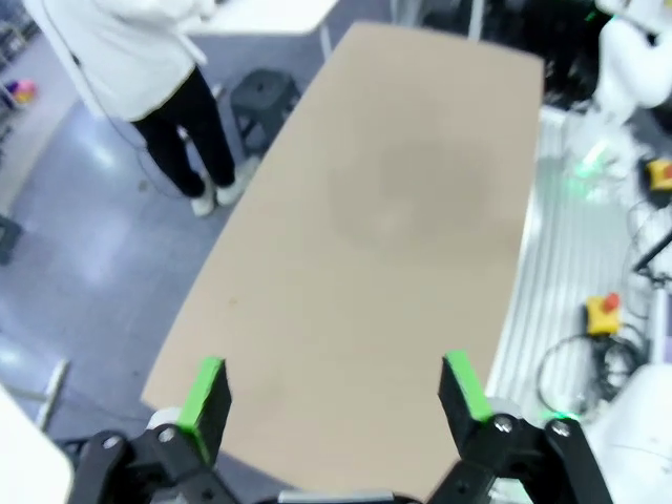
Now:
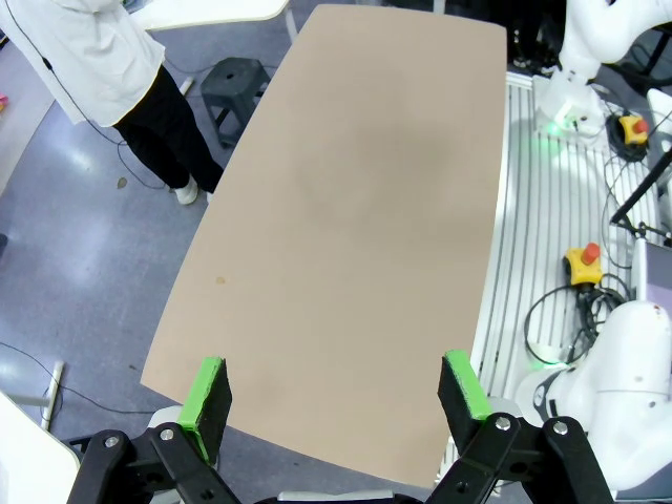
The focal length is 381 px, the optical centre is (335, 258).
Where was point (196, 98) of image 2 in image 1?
[225, 106]
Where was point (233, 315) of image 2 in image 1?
[242, 339]
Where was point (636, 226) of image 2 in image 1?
[656, 276]
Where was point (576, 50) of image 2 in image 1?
[614, 91]
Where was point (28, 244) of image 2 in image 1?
[44, 236]
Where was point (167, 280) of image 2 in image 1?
[179, 289]
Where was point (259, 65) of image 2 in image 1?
[291, 80]
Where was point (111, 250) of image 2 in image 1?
[126, 252]
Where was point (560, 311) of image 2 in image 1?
[574, 360]
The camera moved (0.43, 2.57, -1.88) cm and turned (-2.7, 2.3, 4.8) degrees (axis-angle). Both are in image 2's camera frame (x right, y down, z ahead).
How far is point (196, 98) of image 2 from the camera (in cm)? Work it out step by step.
Match in image 1: (225, 106)
Lens distortion: too large to triangulate
Depth by eye ≈ 221.2 cm
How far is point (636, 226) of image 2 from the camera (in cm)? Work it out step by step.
Match in image 1: (656, 276)
Lens distortion: too large to triangulate
Depth by eye ≈ 79.2 cm
